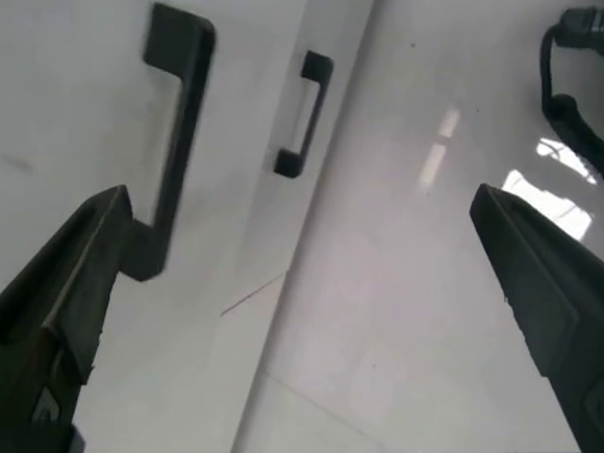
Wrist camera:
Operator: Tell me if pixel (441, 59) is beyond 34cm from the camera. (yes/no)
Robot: yes
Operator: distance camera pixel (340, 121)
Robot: 60.4cm
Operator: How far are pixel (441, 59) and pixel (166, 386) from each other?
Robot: 46.0cm
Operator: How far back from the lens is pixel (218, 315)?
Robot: 43.2cm
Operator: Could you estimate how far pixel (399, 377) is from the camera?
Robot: 63.4cm
